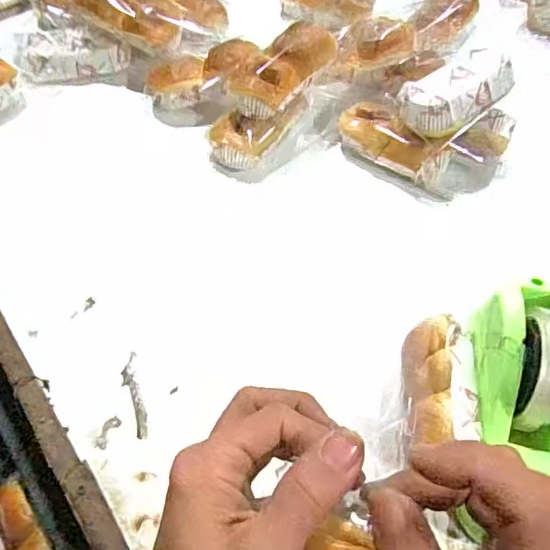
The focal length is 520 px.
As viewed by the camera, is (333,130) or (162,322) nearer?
(162,322)

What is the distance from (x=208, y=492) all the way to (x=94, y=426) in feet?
0.92

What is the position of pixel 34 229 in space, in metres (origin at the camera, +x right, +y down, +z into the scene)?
(-0.266, -0.050, 0.579)

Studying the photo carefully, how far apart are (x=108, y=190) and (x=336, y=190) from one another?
272mm

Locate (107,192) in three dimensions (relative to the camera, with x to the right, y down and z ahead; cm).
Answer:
(-19.8, -9.7, 61.9)

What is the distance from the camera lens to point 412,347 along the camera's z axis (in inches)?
18.19

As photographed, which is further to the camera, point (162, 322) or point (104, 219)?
point (104, 219)

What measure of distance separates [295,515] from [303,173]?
0.49 meters

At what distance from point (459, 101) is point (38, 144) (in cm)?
50.6

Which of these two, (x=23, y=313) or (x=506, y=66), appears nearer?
(x=23, y=313)

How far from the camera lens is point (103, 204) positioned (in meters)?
0.61

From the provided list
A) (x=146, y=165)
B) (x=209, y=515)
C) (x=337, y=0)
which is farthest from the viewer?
(x=337, y=0)

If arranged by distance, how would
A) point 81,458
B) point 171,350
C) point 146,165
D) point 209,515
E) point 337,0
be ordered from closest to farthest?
point 209,515, point 81,458, point 171,350, point 146,165, point 337,0

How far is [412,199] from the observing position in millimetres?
625

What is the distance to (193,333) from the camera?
50.8 cm

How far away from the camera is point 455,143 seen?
0.61 metres

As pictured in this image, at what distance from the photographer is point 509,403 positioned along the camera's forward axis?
0.39 meters

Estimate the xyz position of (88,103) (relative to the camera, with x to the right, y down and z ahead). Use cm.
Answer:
(-24.8, -22.8, 69.6)

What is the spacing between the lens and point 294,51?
0.60 meters

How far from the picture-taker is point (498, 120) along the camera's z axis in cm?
61.8

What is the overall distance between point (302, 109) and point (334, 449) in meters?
0.53

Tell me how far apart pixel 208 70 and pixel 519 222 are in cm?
42.1

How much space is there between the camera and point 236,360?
0.50 metres
